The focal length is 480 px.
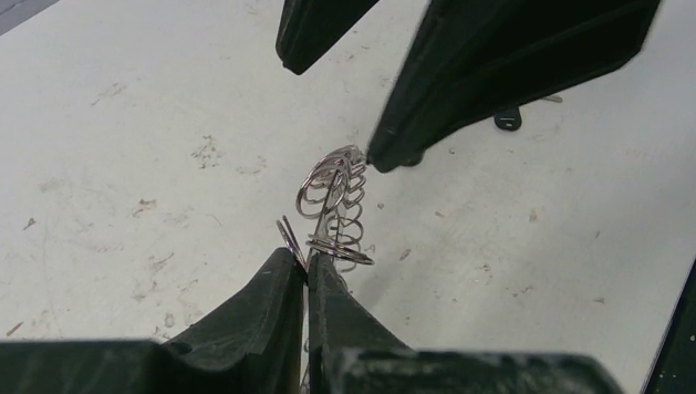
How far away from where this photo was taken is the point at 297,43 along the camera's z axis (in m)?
0.161

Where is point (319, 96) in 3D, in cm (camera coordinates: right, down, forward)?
(-2.7, -9.1, 43.8)

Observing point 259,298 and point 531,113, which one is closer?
point 259,298

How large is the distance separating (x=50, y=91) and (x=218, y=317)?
491 mm

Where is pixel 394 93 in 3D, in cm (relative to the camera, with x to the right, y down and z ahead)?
(1.2, -2.7, 12.8)

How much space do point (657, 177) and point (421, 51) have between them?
1.056ft

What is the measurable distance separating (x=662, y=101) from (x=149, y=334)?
1.434 feet

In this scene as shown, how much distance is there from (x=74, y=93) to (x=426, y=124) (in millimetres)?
456

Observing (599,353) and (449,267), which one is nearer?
(599,353)

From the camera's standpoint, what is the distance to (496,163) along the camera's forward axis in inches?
14.91

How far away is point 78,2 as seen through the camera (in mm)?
570

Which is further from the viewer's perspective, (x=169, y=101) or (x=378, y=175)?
(x=169, y=101)

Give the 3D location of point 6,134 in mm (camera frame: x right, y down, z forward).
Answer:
(-327, -60, 436)

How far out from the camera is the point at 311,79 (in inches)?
17.82

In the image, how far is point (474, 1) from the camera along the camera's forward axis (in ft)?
0.348

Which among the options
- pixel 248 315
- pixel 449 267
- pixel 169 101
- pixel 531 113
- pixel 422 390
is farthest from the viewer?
pixel 169 101

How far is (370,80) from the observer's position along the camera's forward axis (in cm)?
44.7

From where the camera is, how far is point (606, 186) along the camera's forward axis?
360 mm

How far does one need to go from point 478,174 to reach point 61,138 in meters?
0.372

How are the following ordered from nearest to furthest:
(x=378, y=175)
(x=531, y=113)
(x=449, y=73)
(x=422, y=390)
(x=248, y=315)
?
(x=422, y=390) → (x=248, y=315) → (x=449, y=73) → (x=378, y=175) → (x=531, y=113)

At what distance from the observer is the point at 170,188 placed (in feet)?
1.258

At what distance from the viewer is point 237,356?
66 mm

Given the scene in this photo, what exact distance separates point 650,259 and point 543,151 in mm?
108
